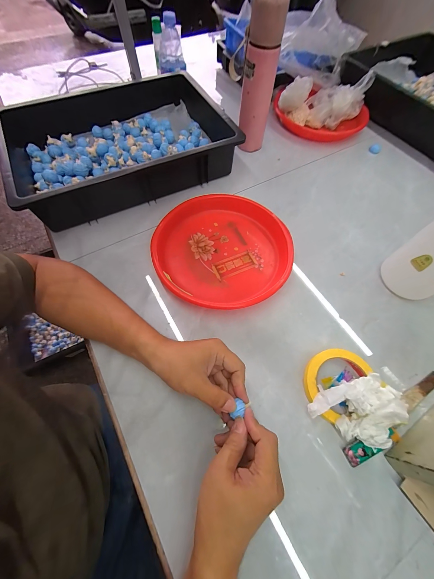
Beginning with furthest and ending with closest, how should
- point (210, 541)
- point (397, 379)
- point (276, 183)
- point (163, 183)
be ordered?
point (276, 183) → point (163, 183) → point (397, 379) → point (210, 541)

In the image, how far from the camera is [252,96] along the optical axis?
18.92 inches

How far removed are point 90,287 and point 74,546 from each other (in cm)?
33.7

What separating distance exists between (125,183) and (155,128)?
25.8 centimetres

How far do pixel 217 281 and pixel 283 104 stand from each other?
53.2cm

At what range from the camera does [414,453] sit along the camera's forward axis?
0.278 m

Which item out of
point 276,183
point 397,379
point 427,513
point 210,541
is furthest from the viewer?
point 276,183

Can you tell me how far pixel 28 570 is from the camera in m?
0.239

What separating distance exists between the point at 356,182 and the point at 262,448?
58.9 cm

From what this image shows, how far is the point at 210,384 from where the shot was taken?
0.916ft

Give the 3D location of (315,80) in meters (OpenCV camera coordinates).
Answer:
(0.270, -0.575, 0.623)

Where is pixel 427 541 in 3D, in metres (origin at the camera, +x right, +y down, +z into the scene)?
(0.251, 0.300, 0.270)

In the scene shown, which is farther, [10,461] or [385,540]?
[385,540]

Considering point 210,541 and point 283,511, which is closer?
point 210,541

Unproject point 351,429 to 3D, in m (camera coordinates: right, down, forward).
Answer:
(0.178, 0.185, 0.300)

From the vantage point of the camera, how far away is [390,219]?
1.602 ft

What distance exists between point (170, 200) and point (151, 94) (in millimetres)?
295

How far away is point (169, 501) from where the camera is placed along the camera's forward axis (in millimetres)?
288

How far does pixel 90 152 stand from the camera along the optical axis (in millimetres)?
485

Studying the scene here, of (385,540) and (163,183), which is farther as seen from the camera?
(163,183)

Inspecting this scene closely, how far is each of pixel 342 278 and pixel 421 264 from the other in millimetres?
113

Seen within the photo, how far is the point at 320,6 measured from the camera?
59.7 centimetres

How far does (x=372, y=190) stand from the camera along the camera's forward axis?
1.739 feet
